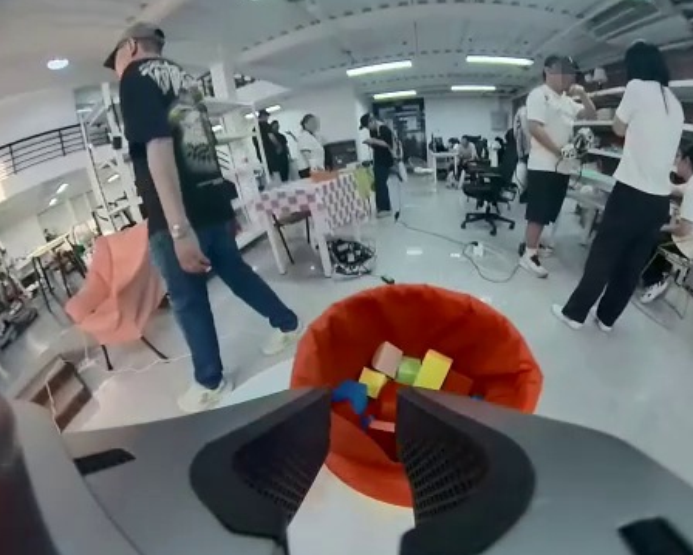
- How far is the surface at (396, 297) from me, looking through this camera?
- 0.8 ft
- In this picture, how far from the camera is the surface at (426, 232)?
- 8.2 ft
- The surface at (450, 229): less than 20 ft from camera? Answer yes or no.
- yes
